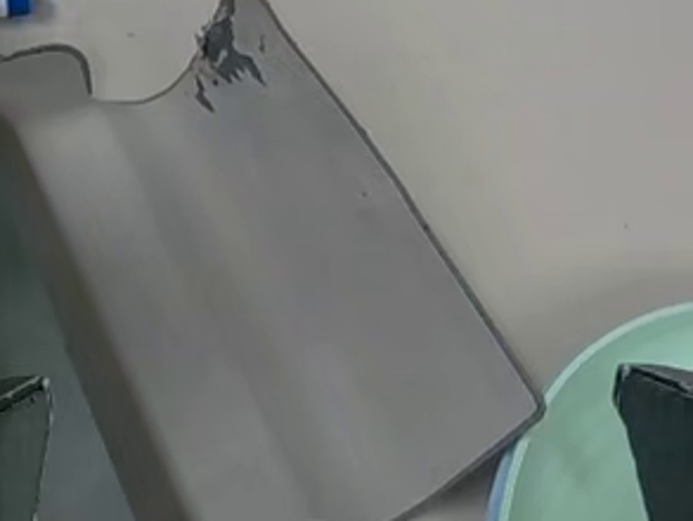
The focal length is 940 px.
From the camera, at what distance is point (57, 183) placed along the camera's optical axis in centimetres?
24.8

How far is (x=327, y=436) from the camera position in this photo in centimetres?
22.5

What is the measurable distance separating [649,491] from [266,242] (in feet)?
0.540

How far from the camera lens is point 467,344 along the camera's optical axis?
0.229 m

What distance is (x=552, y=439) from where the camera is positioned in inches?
8.86

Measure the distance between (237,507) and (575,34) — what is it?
0.734 ft

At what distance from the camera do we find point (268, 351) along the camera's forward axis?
23.6 cm

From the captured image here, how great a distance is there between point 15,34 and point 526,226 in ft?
0.546

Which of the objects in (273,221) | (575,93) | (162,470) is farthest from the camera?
(575,93)

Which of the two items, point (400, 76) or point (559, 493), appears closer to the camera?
point (559, 493)

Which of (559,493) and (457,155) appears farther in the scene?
(457,155)

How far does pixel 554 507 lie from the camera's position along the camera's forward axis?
22.4cm

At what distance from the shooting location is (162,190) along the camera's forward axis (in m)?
0.257

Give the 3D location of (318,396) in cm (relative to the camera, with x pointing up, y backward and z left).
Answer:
(-3.4, -23.1, 0.7)

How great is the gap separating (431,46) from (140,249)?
0.135m

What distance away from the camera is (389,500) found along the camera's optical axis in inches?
8.51

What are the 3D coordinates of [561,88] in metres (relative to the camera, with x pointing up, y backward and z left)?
(0.058, -0.332, -0.073)
